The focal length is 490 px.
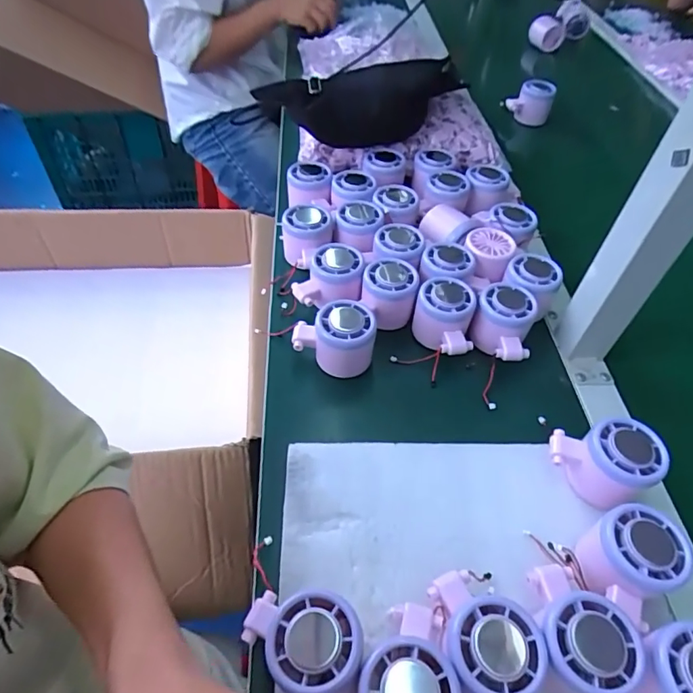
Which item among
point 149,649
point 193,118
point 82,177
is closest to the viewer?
point 149,649

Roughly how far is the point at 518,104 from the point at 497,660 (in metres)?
0.83

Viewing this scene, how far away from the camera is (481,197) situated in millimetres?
610

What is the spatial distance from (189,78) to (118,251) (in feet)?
1.74

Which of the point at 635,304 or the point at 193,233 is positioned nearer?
the point at 635,304

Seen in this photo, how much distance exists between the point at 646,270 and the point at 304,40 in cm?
89.1

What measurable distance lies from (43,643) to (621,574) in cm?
36.2

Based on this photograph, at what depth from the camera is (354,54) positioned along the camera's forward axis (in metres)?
0.94

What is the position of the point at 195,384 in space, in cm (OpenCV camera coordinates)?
(-24.1, 6.1, 78.8)

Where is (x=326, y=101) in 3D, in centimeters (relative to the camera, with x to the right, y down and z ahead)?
(-2.9, -35.8, 72.0)

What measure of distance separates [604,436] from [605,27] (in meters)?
1.14

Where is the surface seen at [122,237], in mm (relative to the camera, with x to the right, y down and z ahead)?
(-370, -181, 815)

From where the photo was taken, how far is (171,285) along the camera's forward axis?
81.2 centimetres

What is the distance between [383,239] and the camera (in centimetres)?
54.1

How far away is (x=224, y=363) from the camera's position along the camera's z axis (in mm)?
788

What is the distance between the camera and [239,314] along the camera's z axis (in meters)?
0.79

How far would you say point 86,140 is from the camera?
167.4 cm

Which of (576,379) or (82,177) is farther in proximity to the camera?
(82,177)

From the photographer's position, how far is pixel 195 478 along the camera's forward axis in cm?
52.1

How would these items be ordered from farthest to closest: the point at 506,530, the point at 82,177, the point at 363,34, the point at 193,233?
the point at 82,177 > the point at 363,34 > the point at 193,233 > the point at 506,530

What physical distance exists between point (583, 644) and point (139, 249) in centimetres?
80.2

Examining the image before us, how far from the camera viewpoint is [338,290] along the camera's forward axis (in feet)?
1.60

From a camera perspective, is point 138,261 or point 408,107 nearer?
point 408,107
